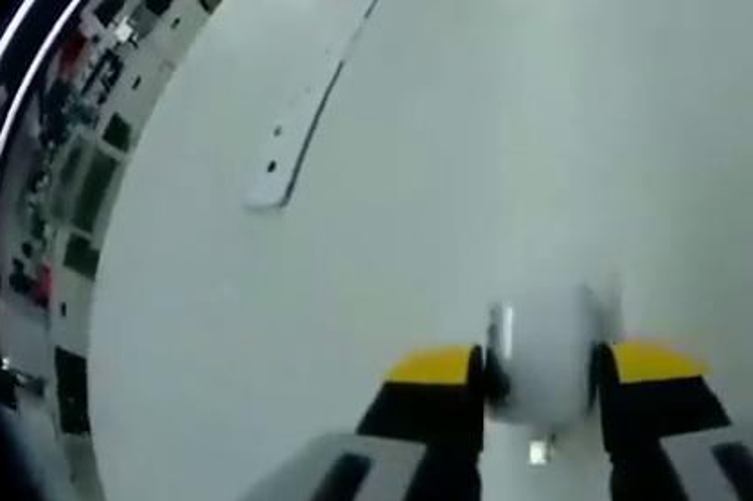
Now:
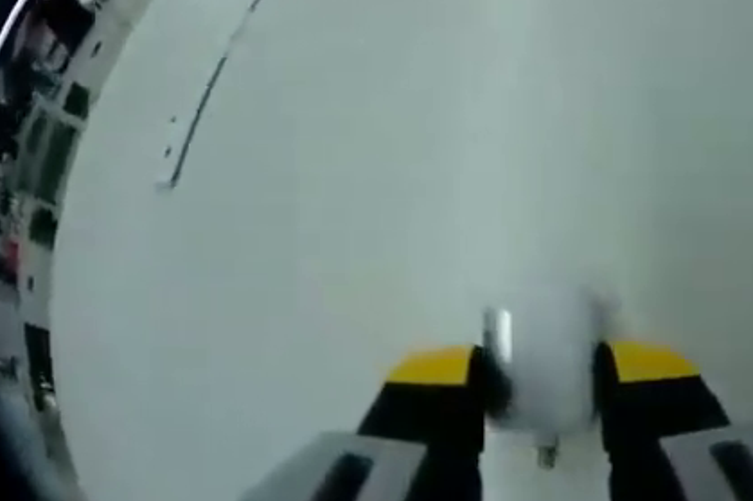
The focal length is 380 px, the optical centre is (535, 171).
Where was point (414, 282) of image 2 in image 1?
[687, 277]
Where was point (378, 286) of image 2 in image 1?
[644, 289]
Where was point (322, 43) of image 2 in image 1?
[490, 45]
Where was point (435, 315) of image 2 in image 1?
[716, 306]
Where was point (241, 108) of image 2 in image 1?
[385, 114]
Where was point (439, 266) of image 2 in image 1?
[711, 256]
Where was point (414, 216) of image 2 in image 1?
[673, 210]
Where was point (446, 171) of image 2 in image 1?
[695, 164]
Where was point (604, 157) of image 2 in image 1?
out of view
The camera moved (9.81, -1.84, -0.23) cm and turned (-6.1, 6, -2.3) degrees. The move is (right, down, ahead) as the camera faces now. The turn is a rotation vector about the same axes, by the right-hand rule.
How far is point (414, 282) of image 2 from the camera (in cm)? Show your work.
Match in image 1: (687, 277)
Lens distortion: too large to triangulate
Depth by eye ≈ 15.4 cm
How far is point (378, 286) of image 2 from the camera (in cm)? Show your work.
Match in image 1: (644, 289)
Lens distortion: too large to triangulate
Depth by eye ≈ 15.5 cm
